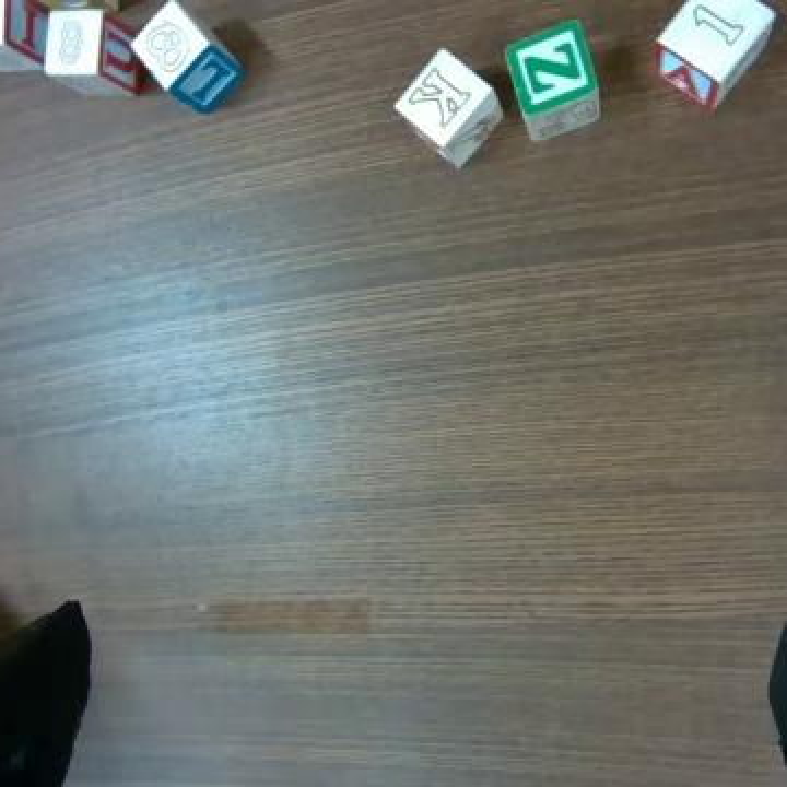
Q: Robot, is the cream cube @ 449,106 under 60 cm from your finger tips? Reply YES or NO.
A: YES.
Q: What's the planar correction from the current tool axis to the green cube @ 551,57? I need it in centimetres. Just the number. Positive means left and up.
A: [-4.5, 7.5]
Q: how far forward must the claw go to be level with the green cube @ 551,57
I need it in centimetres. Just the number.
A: 22.7
